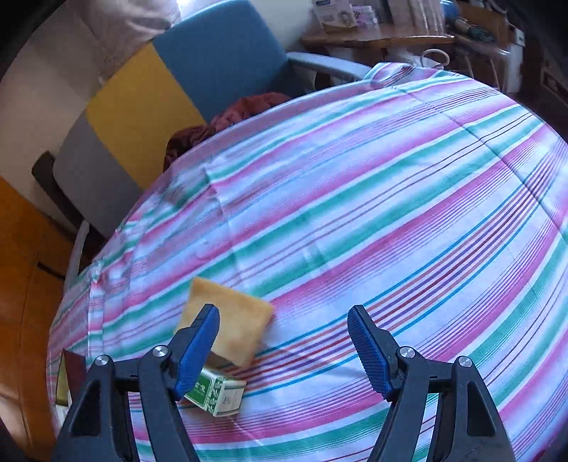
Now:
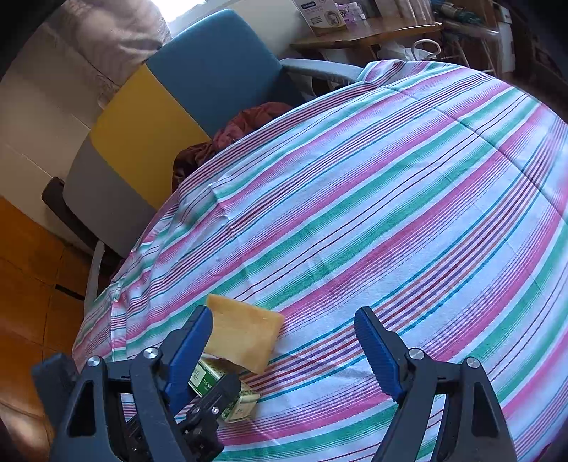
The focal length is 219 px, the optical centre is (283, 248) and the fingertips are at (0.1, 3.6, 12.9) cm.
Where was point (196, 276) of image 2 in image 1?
[181, 259]
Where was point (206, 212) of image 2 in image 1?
[197, 193]
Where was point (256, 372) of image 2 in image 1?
[241, 365]
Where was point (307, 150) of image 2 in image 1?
[308, 139]
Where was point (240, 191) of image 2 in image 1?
[235, 174]
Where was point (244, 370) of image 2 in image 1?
[227, 362]
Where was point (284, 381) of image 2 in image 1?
[271, 377]
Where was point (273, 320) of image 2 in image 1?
[262, 310]
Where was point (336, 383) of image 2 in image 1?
[327, 382]
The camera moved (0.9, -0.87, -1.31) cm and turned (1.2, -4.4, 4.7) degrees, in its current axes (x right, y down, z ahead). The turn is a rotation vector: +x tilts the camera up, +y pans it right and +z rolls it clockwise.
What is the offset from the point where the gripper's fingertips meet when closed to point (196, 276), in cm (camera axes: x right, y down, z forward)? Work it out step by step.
In image 1: (181, 259)
Lens distortion: small
Without the rotation = (181, 259) rotated by (-1.2, 4.4, -4.7) degrees = (202, 271)
Disparity in x = 202 - 196 = 6 px, too small to triangulate
Depth ≈ 26.4 cm
Right of the camera ≈ -11.0 cm
Down from the camera ≈ 3.5 cm
From the fingertips = (right, down, depth) - fingertips = (-11.0, 3.5, 26.4) - (0.1, 3.6, 12.9) = (-11.1, -0.1, 13.5) cm
Between the fingers? no
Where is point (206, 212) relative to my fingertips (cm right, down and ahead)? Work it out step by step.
In image 1: (197, 193)
Lens distortion: small
Without the rotation = (197, 193) rotated by (-1.2, 4.4, -4.7) degrees = (212, 206)
Disparity in x = 212 - 206 = 6 px, too small to triangulate
Depth ≈ 30.3 cm
Right of the camera ≈ -11.1 cm
Down from the camera ≈ -5.3 cm
From the fingertips = (right, down, depth) - fingertips = (-11.1, -5.3, 30.3) - (0.1, 3.6, 12.9) = (-11.2, -8.9, 17.4) cm
Between the fingers? no
